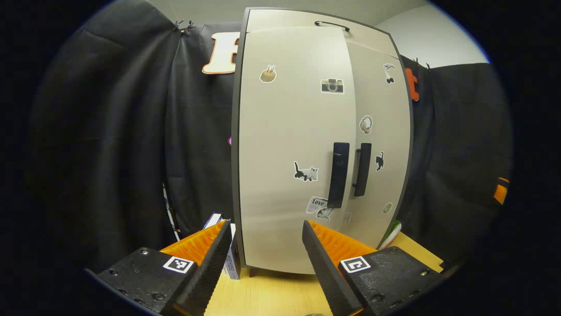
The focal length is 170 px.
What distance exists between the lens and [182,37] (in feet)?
1.876

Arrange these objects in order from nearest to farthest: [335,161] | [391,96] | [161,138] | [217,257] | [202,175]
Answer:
[217,257], [335,161], [391,96], [161,138], [202,175]

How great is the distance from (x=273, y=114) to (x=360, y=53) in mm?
325

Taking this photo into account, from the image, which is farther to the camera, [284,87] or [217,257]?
[284,87]

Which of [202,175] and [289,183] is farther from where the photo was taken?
[202,175]

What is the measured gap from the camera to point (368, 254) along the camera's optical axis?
7.3 cm

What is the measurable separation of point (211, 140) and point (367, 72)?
701 millimetres

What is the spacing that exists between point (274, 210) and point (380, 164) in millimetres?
306

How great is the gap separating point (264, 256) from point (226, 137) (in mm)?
589

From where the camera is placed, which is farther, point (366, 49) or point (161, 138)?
point (161, 138)

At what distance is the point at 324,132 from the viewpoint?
0.329 meters

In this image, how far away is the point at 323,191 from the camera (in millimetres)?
353

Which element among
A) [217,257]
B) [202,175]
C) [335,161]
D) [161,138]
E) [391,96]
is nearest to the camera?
[217,257]

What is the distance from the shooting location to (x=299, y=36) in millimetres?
291

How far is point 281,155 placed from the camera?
1.148ft

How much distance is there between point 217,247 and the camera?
97 millimetres

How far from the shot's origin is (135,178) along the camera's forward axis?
439 mm

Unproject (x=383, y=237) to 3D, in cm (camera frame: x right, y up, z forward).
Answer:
(38.4, -33.2, 44.8)

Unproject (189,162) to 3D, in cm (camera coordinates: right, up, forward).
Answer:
(-44.0, -2.7, 71.4)

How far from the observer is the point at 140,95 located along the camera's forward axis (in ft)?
1.390

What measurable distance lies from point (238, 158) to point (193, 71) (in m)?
0.654

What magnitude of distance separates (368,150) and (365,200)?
0.563 ft

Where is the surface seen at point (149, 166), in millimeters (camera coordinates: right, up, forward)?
(-543, -47, 526)
